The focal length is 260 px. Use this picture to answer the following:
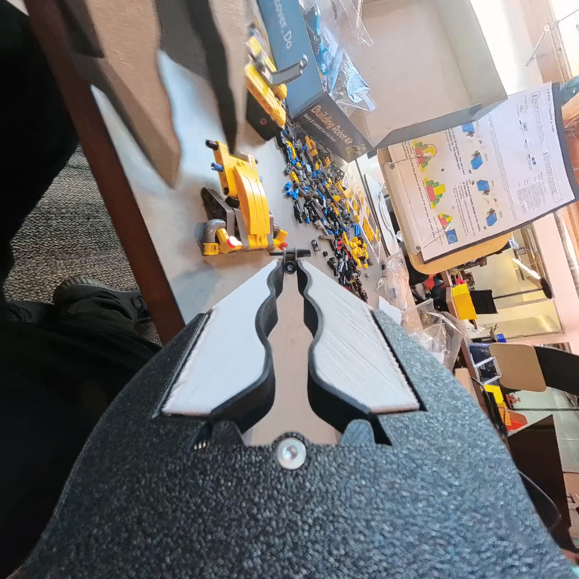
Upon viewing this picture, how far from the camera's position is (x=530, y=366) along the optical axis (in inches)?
62.61

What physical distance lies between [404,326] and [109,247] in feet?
2.695

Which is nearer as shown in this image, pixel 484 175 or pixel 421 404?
pixel 421 404

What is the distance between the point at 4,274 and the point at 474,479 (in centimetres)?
58.3

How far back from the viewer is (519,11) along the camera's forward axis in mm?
4488

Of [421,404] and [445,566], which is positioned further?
[421,404]

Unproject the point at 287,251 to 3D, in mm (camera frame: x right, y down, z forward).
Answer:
(-1, -21, 143)

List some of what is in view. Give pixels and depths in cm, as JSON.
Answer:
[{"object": "small black connector", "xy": [290, 254], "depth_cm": 14.3}]

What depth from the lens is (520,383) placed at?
5.465 ft

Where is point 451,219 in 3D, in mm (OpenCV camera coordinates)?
(376, -161, 585)

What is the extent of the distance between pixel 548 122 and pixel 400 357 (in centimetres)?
88.2

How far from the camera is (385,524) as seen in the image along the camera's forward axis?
0.043 m

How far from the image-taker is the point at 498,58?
465.7cm

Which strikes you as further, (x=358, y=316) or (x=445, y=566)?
(x=358, y=316)

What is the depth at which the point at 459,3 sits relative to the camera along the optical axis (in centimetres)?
49.5

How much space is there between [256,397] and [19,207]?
17.65 inches

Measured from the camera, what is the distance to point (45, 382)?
0.601 feet

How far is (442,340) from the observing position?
0.465m
